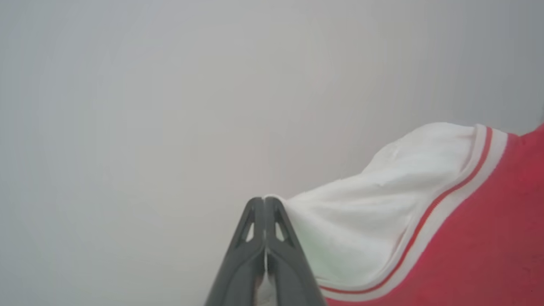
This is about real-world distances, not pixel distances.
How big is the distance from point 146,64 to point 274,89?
18.3 cm

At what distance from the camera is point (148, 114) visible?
1.315ft

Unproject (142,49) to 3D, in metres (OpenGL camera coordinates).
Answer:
(-0.170, 0.137, -0.358)

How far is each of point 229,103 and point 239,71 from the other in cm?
5.0

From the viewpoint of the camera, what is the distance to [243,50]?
1.252 feet

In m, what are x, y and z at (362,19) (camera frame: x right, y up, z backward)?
(0.129, 0.192, -0.397)

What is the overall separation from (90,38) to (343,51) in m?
0.347

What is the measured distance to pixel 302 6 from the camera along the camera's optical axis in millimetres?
367

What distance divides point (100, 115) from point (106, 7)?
14.4 cm

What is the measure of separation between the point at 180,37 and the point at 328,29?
20.4cm

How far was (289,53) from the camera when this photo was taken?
395mm

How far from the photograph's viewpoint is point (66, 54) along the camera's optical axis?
13.73 inches

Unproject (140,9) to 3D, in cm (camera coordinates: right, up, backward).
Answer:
(-16.5, 17.9, -33.9)

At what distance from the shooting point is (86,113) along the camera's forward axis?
384 mm

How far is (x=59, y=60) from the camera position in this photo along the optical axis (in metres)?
0.351

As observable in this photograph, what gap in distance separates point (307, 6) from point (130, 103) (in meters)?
0.279

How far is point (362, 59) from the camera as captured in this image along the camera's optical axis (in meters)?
0.431

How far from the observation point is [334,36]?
398 mm
